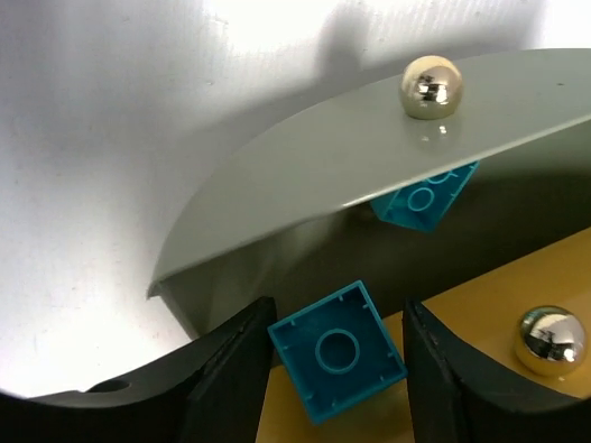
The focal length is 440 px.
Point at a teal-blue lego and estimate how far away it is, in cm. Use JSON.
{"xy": [338, 352], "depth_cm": 13.3}
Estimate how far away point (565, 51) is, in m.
0.173
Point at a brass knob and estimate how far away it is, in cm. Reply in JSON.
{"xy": [433, 85], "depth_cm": 15.1}
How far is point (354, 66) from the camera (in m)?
0.204
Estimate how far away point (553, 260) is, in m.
0.173
